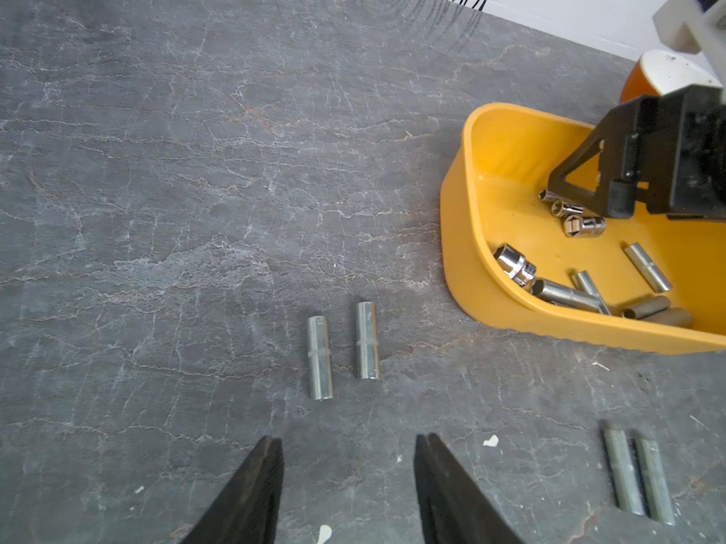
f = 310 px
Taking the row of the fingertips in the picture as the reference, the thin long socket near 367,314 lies above it.
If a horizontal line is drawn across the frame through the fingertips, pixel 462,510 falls below it.
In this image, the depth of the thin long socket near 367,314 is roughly 20.5 cm.
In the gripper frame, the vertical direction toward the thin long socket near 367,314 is down.
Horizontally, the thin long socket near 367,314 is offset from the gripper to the right.
